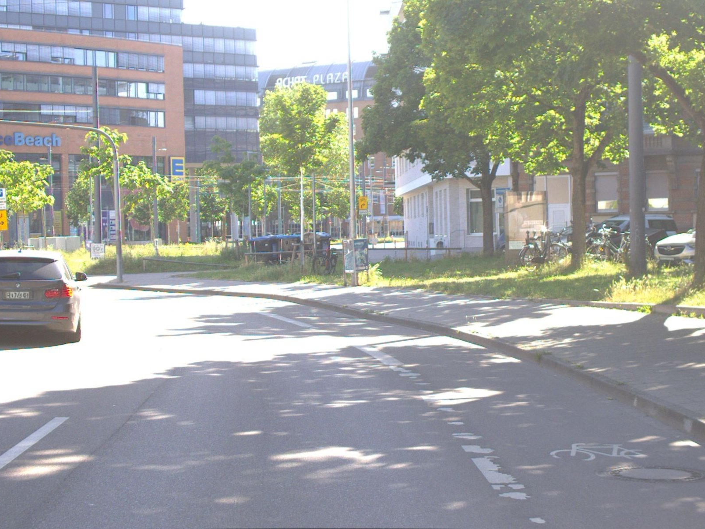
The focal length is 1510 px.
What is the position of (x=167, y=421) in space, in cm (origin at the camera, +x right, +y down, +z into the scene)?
(-152, 129, 1243)

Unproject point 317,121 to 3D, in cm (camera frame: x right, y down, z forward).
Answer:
(-110, -445, 4742)

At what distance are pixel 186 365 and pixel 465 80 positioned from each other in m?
21.3

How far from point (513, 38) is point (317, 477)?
41.5 feet

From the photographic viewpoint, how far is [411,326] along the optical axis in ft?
85.6

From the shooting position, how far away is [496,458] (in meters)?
10.5

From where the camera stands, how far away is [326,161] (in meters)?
48.9

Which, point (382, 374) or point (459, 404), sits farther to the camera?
point (382, 374)

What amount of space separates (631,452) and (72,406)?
5.21m

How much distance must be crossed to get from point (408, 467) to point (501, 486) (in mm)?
983

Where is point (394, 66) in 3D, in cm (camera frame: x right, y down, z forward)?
(169, -788, 6047)

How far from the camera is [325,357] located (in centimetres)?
1938

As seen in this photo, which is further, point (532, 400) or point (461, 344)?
point (461, 344)

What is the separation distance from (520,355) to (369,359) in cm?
207

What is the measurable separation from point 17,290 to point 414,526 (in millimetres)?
14328

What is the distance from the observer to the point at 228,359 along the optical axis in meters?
18.9

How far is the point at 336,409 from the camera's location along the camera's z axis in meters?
13.4

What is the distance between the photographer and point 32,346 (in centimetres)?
2098

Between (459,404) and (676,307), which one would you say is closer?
(459,404)

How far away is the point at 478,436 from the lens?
38.1ft

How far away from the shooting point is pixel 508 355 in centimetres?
1988

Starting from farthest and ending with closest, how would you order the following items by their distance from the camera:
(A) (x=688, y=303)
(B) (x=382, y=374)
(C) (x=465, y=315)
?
(C) (x=465, y=315)
(A) (x=688, y=303)
(B) (x=382, y=374)

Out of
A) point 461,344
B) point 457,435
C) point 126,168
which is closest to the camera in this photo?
point 457,435
